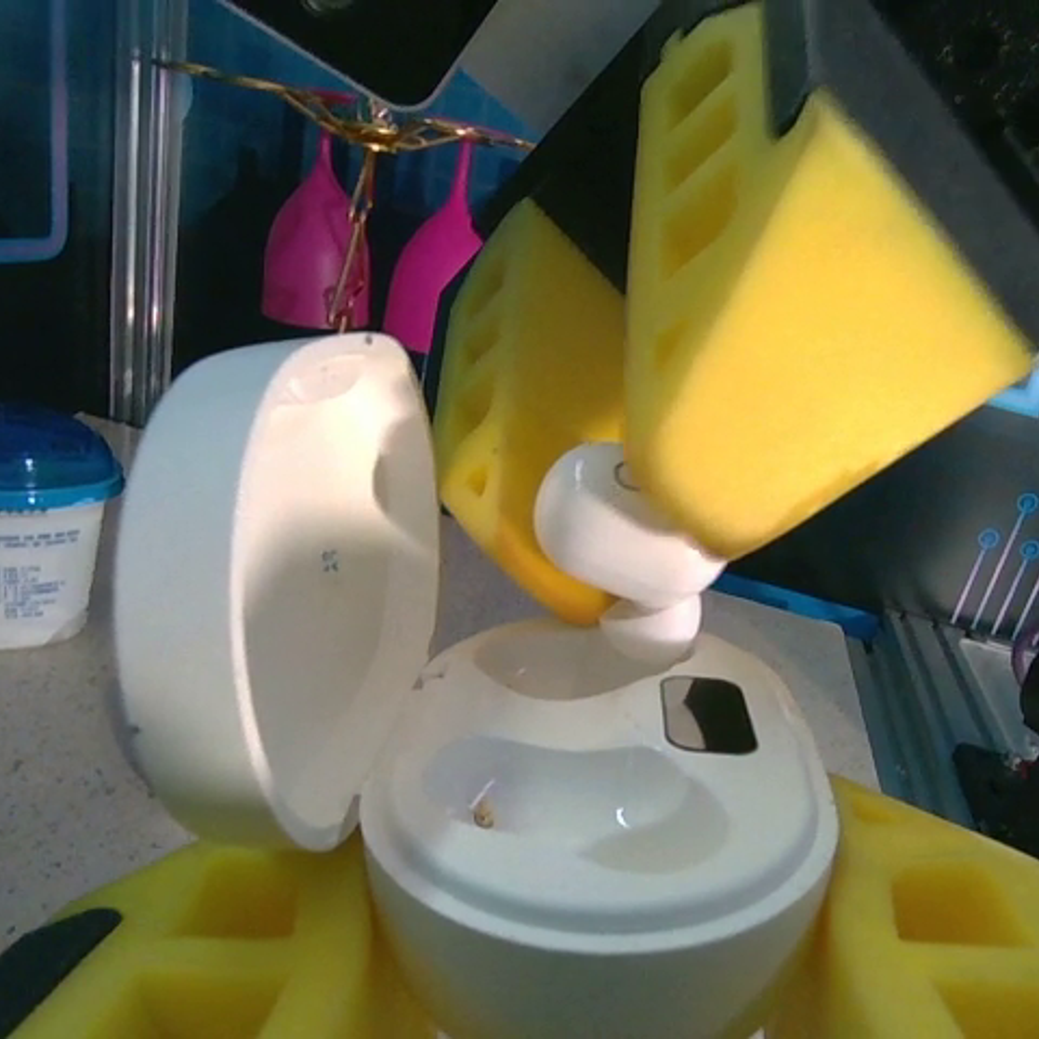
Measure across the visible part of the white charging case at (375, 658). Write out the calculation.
True size ~ 5.7 cm
Endpoints: (138, 452), (767, 999)
Size in pixels = sqrt((767 - 138)**2 + (999 - 452)**2) = 834 px
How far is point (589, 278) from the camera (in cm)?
12.6
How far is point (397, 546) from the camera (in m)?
0.09
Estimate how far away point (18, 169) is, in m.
0.63
